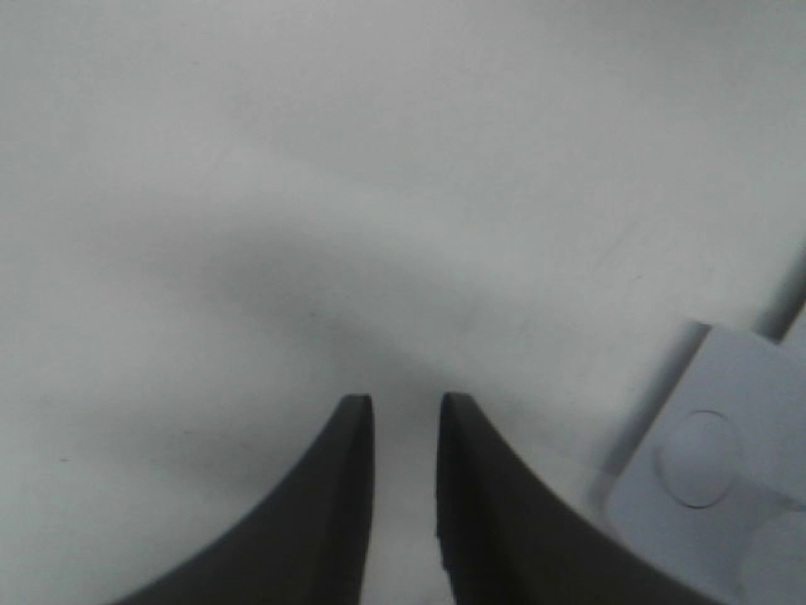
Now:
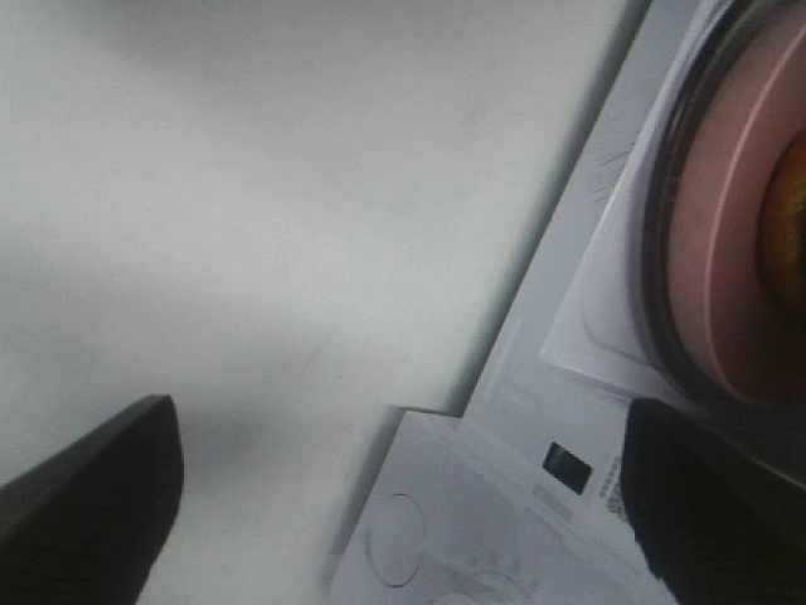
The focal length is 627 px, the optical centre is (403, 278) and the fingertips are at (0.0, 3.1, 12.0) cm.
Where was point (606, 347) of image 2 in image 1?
out of view
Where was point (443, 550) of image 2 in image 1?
[767, 472]
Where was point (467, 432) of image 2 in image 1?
[797, 353]
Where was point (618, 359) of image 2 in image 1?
out of view
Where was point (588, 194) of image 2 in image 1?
out of view
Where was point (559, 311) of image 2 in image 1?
out of view
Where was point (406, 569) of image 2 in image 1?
[711, 490]
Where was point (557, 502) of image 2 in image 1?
out of view
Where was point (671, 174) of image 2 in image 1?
out of view
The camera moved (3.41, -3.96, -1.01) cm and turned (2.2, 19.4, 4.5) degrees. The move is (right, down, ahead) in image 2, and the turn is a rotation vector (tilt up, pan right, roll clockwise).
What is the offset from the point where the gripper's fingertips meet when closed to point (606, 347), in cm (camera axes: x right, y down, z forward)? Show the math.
Same point in image 1: out of view, so can't triangulate
Depth by eye ≈ 30.1 cm
Right of the camera = (x - centre x) × depth / focal length = (606 - 403) × 30.1 / 627 = 9.7 cm
Down from the camera = (y - centre y) × depth / focal length = (347 - 278) × 30.1 / 627 = 3.3 cm
From the fingertips = (right, down, depth) - fingertips = (9.7, 3.3, 30.1) - (0.0, 3.1, 12.0) = (9.7, 0.2, 18.1) cm
Is that point where the fingertips would close? no
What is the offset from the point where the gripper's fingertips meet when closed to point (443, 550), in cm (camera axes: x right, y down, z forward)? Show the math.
Same point in image 1: (767, 472)
Lens distortion: small
Corrected for the turn = (767, 472) rotated by (-2.2, -19.4, -4.5) degrees = (537, 455)
Shift in y = 455 - 550 = -95 px
Pixels from centre = 455 - 278 = 177 px
Depth = (focal length × move down - pixels from centre × move ahead) / shift = (627 × (-3.96) - 177 × (-1.01)) / (-95) = (-2482.92 - (-178.77)) / (-95) = -2304.15 / (-95) = 24.3 cm
Right of the camera = (x - centre x) × depth / focal length = (443 - 403) × 24.3 / 627 = 1.6 cm
Down from the camera = (y - centre y) × depth / focal length = (550 - 278) × 24.3 / 627 = 10.5 cm
From the fingertips = (right, down, depth) - fingertips = (1.6, 10.5, 24.3) - (0.0, 3.1, 12.0) = (1.6, 7.4, 12.3) cm
Is that point where the fingertips would close? no
